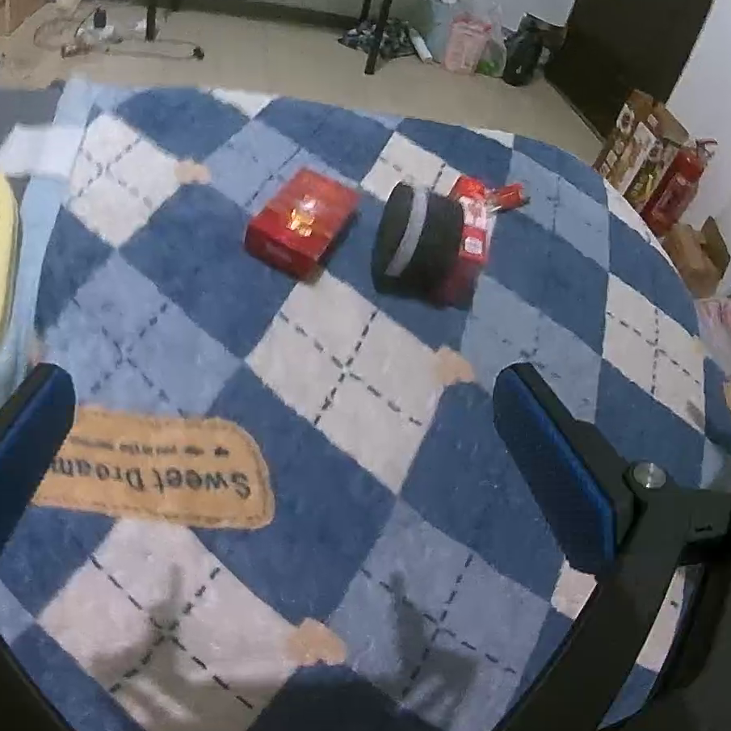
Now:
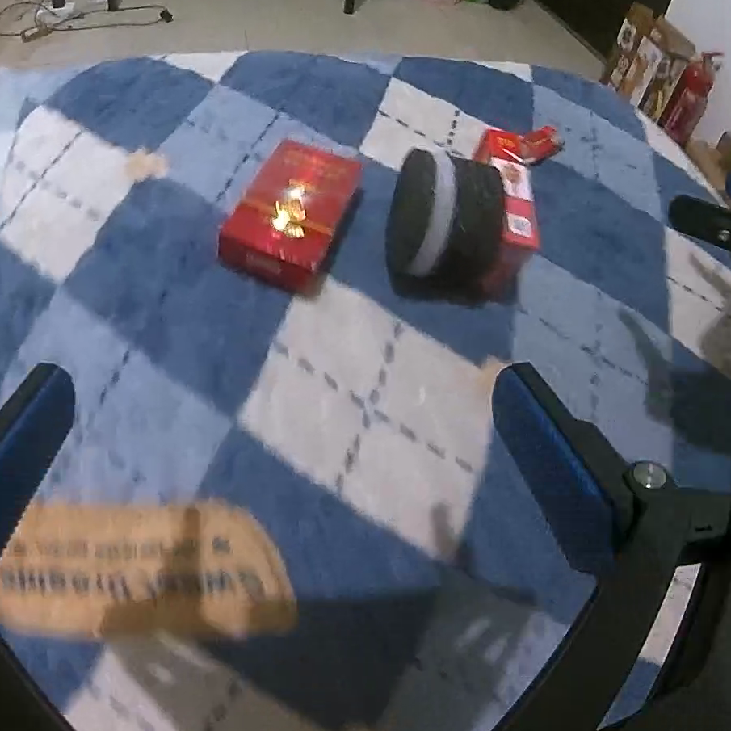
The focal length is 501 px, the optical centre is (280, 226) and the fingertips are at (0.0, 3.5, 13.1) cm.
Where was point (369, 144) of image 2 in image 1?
[368, 181]
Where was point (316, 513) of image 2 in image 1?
[297, 439]
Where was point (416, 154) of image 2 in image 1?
[400, 187]
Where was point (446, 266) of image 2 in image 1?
[414, 272]
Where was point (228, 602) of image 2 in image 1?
[221, 496]
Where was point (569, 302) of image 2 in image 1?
[515, 317]
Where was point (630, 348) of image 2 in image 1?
[563, 359]
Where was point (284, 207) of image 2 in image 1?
[298, 214]
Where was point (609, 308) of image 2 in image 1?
[548, 326]
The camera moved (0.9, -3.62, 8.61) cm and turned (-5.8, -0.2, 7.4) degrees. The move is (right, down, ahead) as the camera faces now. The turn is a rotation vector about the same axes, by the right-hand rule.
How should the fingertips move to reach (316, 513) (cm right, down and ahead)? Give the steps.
In image 1: (297, 439)
Lens distortion: too large to triangulate
Depth by eye ≈ 19.8 cm
Right of the camera ≈ 1.6 cm
Down from the camera ≈ 12.9 cm
From the fingertips = (right, down, depth) - fingertips = (1.6, 12.9, 19.8) - (0.0, 3.5, 13.1) = (1.6, 9.4, 6.7) cm
Between the fingers? no
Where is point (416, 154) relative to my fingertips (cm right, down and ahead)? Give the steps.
In image 1: (400, 187)
Lens distortion: small
Without the rotation = (400, 187) rotated by (5.8, 0.2, -7.4) degrees = (394, 120)
Shift in y = 120 - 154 = -34 px
Pixels from centre = 120 - 226 = -106 px
Depth = (focal length · move down - pixels from centre · move ahead) / shift = (501 · (-3.62) - (-106) · 8.61) / (-34) = (-1813.62 - (-912.66)) / (-34) = -900.96 / (-34) = 26.5 cm
Right of the camera ≈ 7.4 cm
Down from the camera ≈ -3.9 cm
From the fingertips = (right, down, depth) - fingertips = (7.4, -3.9, 26.5) - (0.0, 3.5, 13.1) = (7.4, -7.4, 13.4) cm
Between the fingers? no
